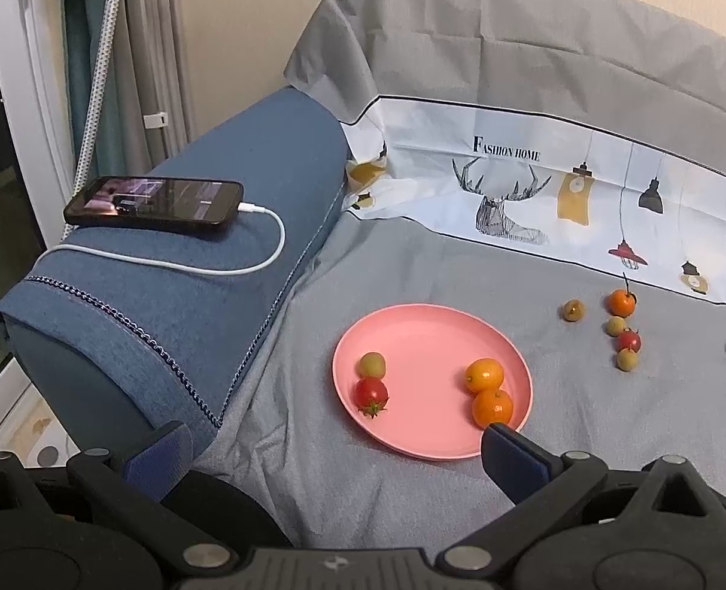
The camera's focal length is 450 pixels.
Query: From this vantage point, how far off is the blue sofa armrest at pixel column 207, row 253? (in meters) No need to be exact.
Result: 0.35
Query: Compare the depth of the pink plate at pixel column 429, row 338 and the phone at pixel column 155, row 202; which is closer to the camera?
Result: phone
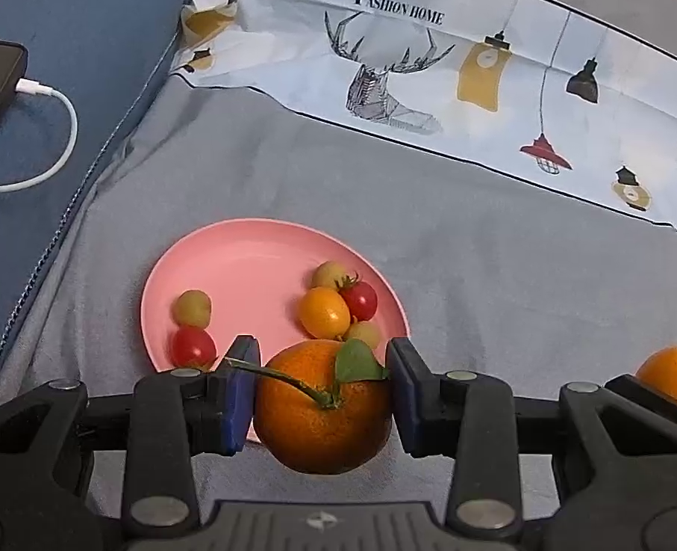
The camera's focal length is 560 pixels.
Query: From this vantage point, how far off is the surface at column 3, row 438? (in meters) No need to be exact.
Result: 0.08
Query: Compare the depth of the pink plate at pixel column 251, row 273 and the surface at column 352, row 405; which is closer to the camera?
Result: surface at column 352, row 405
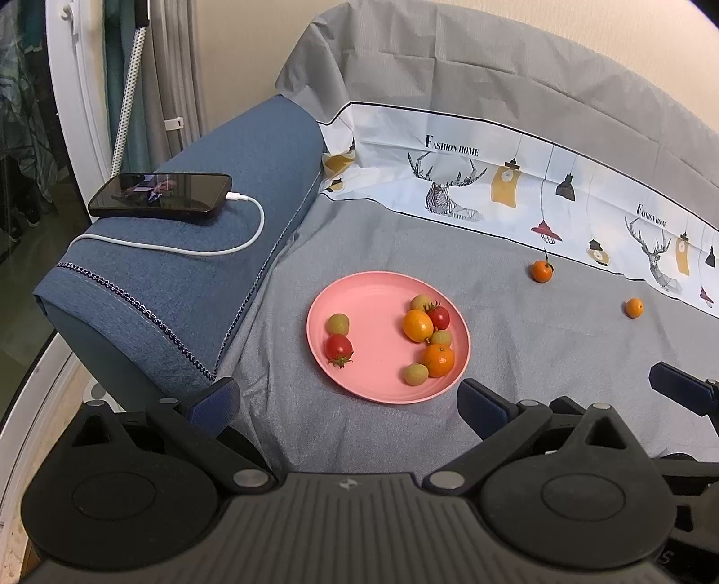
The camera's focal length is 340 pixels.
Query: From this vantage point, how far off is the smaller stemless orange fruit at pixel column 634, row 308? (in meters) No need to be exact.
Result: 0.47
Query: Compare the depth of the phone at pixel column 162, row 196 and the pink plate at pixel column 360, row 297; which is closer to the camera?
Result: phone
